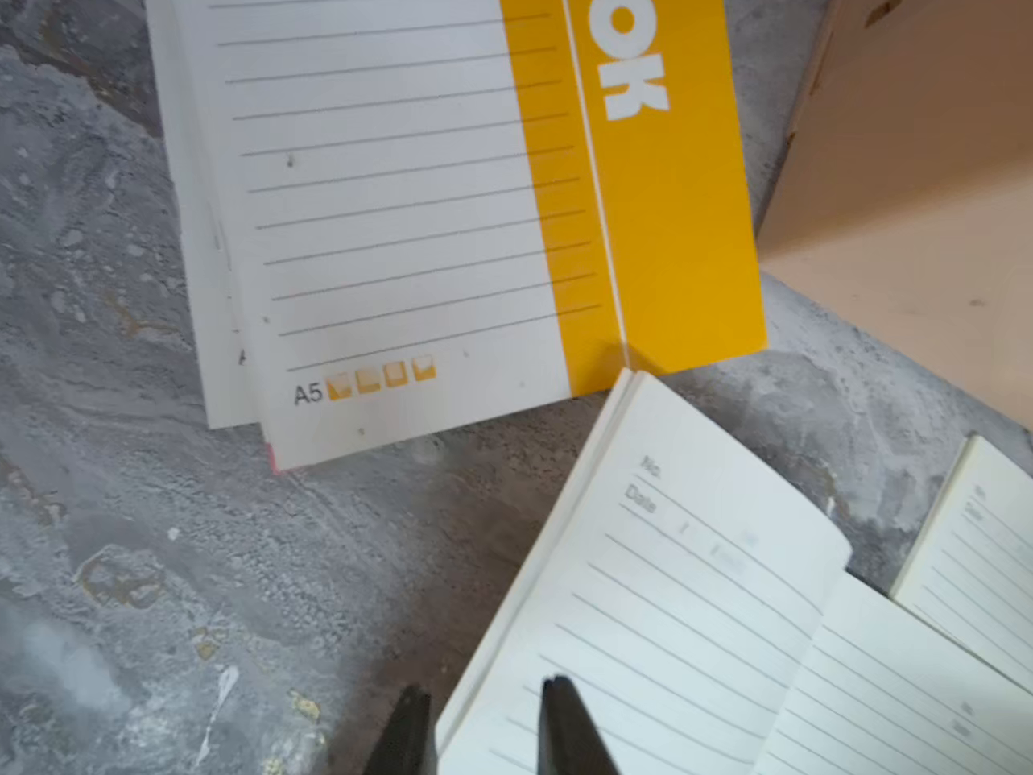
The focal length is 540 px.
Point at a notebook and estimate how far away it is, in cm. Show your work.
Location: (445, 80)
Endpoints: (176, 190), (735, 111)
Span in the image = √((735 - 176)² + (190 - 111)²) = 565 px
Physical span ≈ 17.8 cm
Distance from the camera = focal length · physical span / span in the image = 540 · 17.8 / 565 = 17.0 cm
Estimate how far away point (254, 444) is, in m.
0.16
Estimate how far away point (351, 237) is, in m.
0.15
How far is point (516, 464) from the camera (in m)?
0.18
